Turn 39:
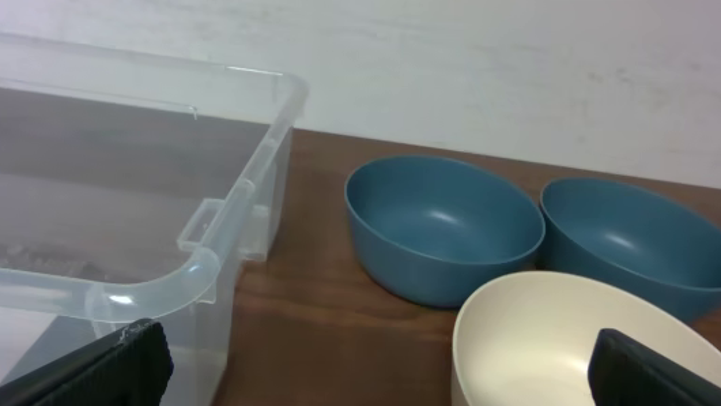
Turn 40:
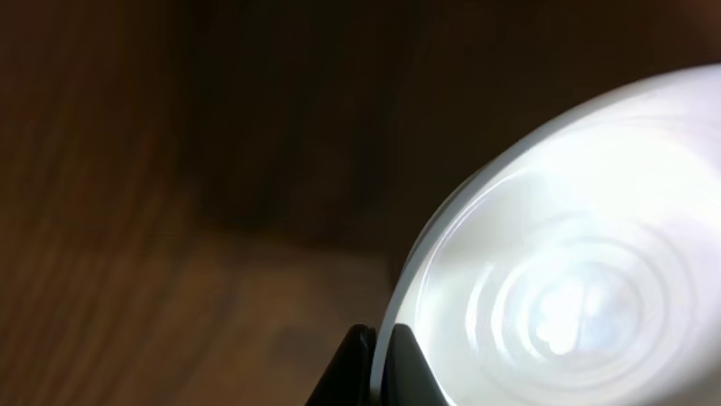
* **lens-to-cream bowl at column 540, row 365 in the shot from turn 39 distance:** 30.2 cm.
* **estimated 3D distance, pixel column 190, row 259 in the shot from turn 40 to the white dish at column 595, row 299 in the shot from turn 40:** 11.5 cm.
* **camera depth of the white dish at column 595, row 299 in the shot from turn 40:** 12.1 cm.
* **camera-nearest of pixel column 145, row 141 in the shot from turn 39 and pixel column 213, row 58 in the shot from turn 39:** Pixel column 145, row 141 in the shot from turn 39.
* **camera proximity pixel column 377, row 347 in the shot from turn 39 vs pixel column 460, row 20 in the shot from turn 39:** Pixel column 377, row 347 in the shot from turn 39.
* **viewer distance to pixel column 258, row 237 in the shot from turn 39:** 36.3 cm.
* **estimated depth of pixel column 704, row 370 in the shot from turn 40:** 12.6 cm.
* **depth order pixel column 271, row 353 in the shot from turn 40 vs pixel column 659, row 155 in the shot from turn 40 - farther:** Pixel column 271, row 353 in the shot from turn 40.
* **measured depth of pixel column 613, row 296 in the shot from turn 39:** 28.8 cm.
